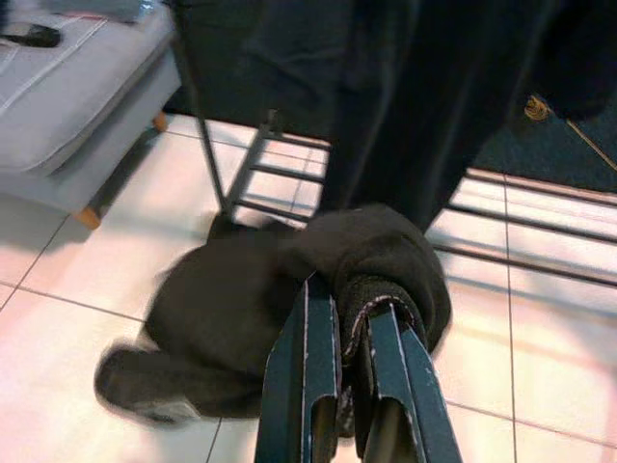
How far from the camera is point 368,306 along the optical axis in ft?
0.267

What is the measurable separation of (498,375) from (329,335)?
2.808 ft

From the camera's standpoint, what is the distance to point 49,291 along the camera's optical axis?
0.882 m

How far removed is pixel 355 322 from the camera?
0.261 feet

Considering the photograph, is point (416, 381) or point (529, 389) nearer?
point (416, 381)

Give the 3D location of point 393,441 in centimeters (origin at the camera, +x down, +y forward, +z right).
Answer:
(3.6, 6.7, 1.5)

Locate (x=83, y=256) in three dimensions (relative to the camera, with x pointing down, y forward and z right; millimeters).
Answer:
(64, 935, -537)

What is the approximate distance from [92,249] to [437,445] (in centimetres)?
104.0

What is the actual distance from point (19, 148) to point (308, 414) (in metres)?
0.827

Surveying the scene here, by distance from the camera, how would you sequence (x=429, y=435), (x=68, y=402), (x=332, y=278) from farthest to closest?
(x=68, y=402) → (x=332, y=278) → (x=429, y=435)

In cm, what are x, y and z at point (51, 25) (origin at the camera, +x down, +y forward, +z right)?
(-44.8, 86.4, -56.4)

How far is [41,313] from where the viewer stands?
857 millimetres

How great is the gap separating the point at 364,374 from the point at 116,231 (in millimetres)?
1032

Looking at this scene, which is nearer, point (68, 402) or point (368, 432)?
point (368, 432)

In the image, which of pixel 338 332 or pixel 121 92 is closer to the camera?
pixel 338 332

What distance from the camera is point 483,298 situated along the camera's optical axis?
2.872 feet

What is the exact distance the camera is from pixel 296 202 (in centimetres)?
103.4

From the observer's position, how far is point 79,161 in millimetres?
818

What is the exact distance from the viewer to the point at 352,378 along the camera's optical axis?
3.03 inches

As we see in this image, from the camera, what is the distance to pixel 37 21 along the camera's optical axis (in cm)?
86.9

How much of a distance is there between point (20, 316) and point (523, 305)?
1.108 meters

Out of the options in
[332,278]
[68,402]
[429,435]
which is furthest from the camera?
[68,402]

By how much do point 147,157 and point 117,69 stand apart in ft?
1.104
